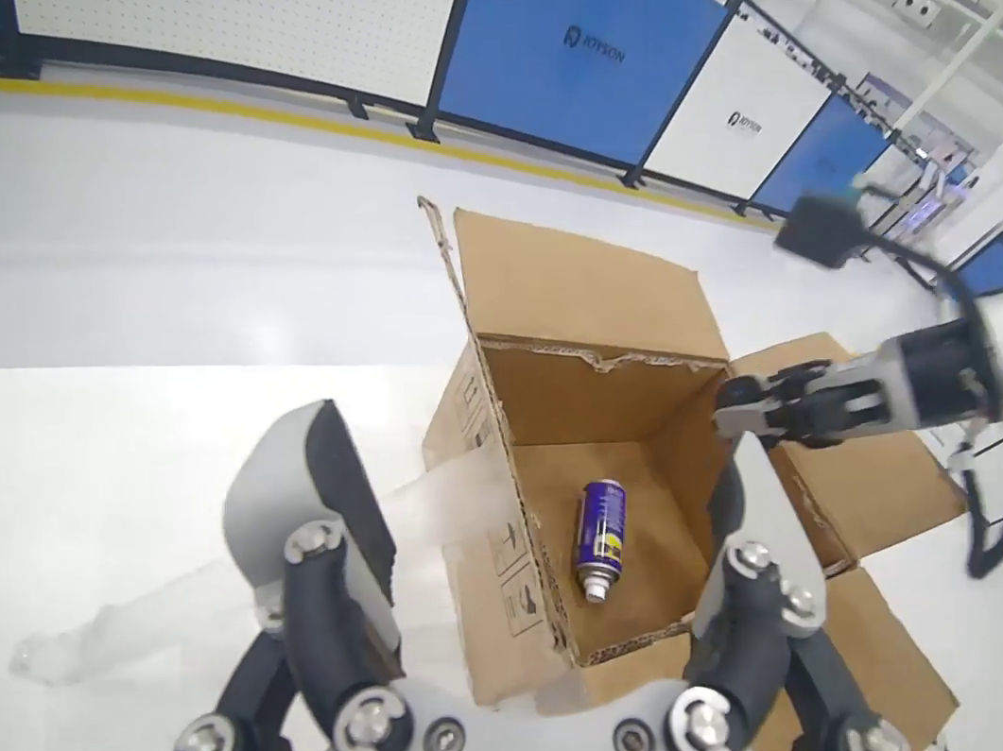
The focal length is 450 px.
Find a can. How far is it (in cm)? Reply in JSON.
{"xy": [601, 507], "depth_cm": 44.3}
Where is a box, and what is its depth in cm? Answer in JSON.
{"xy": [593, 366], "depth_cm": 40.8}
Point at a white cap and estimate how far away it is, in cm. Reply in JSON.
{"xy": [597, 584], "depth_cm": 41.4}
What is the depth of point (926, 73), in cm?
458.2
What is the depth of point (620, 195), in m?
2.859
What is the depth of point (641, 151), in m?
2.864
